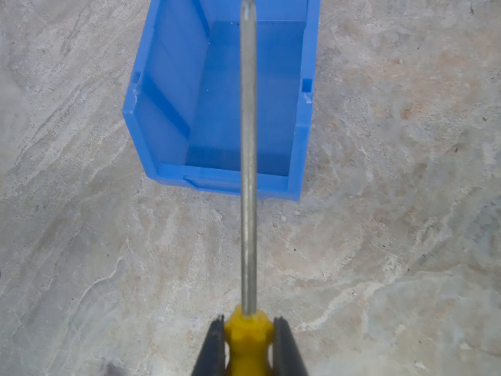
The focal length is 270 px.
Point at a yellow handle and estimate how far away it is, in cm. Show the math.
Position in the image: (248, 329)
Edge pixels: (229, 363), (268, 363)
Apparent size = 268 − 229 = 39 px
True size ≈ 1.1 cm
Distance from the camera = focal length × true size ÷ apparent size = 270 × 1.1 ÷ 39 = 7.6 cm
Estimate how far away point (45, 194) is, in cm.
34.8
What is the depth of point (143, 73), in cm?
23.8
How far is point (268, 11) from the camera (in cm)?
33.5
